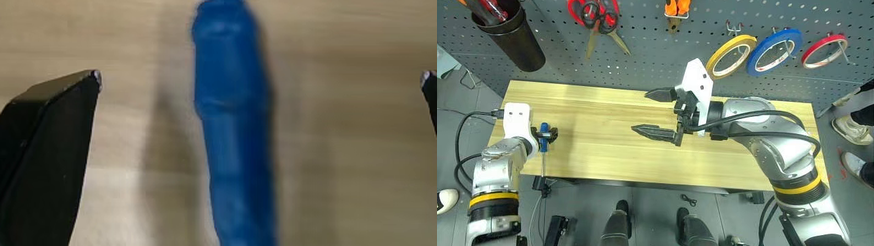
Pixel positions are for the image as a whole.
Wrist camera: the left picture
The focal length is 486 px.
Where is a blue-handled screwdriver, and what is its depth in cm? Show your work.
Position in the image: (236, 185)
Opposite edges: (208, 172), (272, 166)
Span in pixels = √((272 − 208)² + (172 − 166)²) = 64 px
Real span ≈ 1.8 cm
Distance from the camera = focal length × real span ÷ span in pixels = 486 × 1.8 ÷ 64 = 13.7 cm
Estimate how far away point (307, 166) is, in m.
0.133
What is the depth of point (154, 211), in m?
0.135
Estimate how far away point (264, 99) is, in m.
0.136
